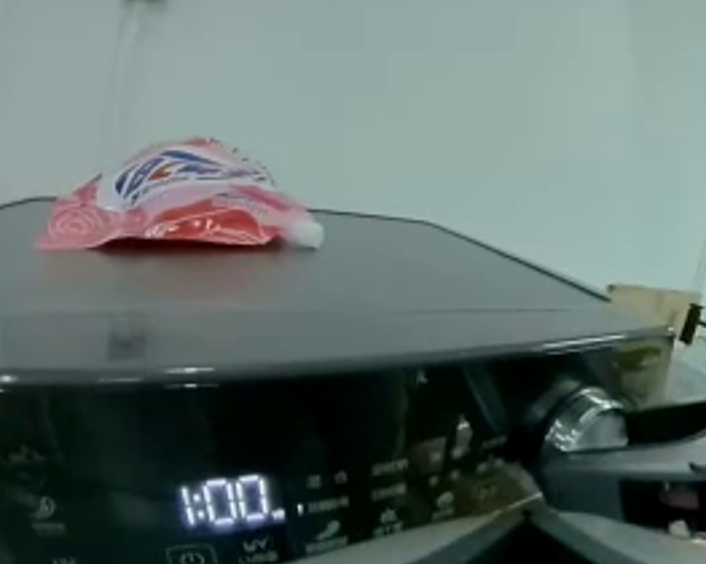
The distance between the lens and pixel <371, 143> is 87.0cm.
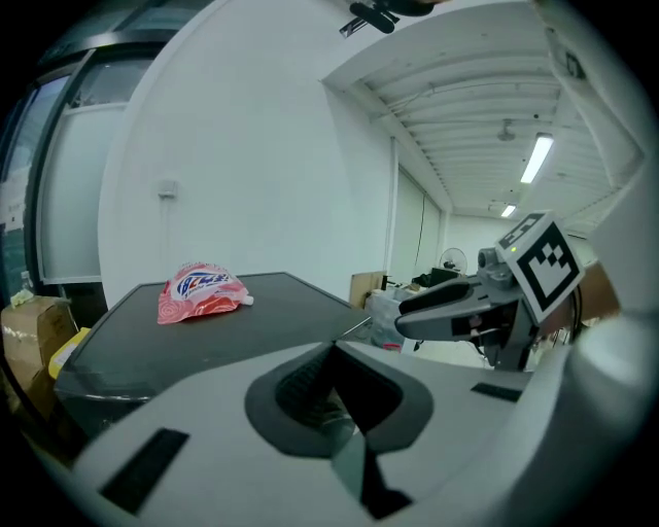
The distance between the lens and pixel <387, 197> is 161.4cm.
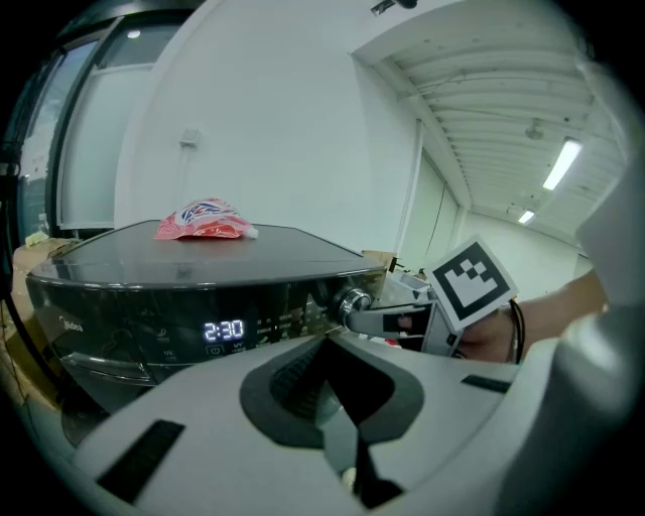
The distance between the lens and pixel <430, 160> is 185.5cm.
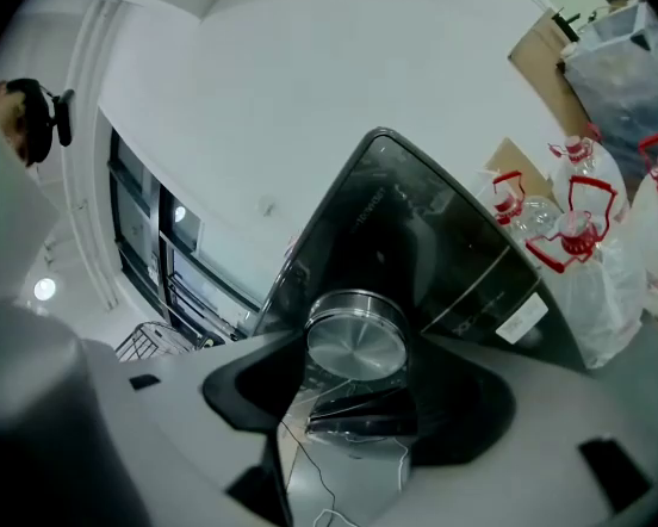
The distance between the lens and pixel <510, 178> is 35.8cm.
